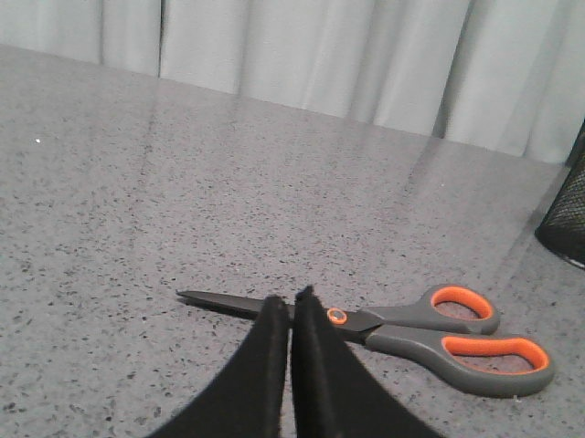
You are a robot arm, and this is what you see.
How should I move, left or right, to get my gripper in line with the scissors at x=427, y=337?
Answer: right
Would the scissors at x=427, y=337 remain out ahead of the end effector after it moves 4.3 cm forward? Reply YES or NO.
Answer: YES
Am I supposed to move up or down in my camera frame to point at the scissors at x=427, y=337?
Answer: down
